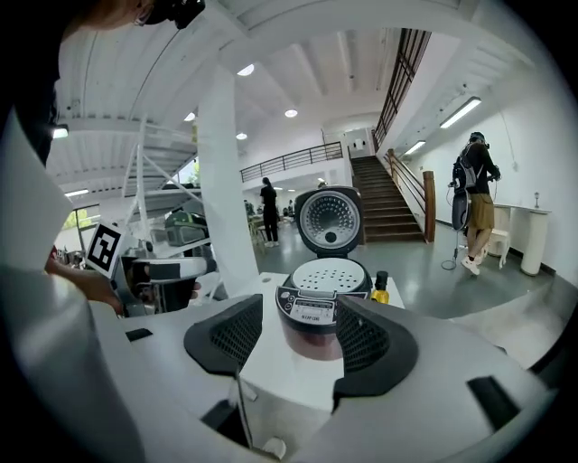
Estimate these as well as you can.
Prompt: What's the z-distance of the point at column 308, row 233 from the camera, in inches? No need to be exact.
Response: 22 inches

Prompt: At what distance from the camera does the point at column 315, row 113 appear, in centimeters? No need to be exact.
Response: 494 centimeters

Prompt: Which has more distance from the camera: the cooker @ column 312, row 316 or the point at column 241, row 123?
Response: the point at column 241, row 123

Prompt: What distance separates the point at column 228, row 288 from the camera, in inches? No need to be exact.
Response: 42 inches

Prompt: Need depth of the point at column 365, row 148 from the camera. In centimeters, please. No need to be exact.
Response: 509 centimeters

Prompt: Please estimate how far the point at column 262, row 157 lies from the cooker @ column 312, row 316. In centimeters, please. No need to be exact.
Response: 754 centimeters

